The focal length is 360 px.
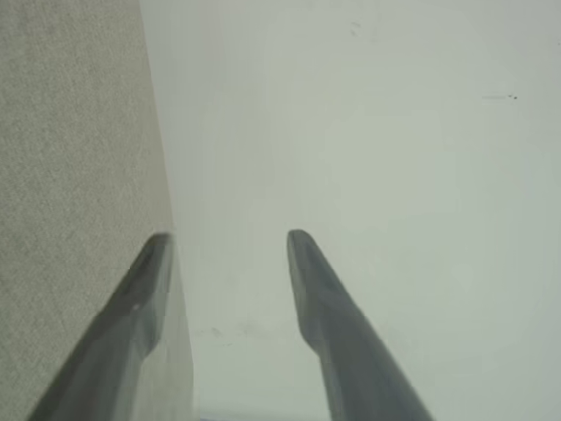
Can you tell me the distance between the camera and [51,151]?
167mm

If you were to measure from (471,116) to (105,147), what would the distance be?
470 mm

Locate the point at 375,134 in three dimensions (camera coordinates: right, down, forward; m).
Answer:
(0.131, -0.106, 0.517)

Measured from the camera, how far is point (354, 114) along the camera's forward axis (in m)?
0.506

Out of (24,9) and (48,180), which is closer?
(24,9)

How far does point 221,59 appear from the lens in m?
0.491

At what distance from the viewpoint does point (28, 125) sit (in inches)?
5.91

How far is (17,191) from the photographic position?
0.147 m

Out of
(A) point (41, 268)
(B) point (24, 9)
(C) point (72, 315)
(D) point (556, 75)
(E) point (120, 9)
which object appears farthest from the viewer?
(D) point (556, 75)

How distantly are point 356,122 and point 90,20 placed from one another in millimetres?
382

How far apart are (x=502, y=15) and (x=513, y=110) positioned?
0.120 m

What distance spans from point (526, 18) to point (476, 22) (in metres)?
0.060

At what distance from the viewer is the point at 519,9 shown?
45.1cm

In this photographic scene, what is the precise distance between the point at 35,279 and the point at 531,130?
0.590 m

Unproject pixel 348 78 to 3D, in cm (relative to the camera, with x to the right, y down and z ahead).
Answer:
(9.0, -17.7, 49.1)

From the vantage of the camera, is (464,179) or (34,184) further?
(464,179)

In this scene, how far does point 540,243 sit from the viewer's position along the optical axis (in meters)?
0.581

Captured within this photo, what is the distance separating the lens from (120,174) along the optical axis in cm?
24.2

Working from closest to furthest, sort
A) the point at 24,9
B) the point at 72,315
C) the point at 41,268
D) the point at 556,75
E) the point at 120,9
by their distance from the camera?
the point at 24,9, the point at 41,268, the point at 72,315, the point at 120,9, the point at 556,75

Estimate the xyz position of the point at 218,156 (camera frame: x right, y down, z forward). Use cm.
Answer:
(-9.5, -8.4, 55.1)

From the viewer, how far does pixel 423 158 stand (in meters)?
0.527

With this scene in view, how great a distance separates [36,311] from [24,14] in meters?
0.137

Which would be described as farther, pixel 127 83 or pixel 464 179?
pixel 464 179
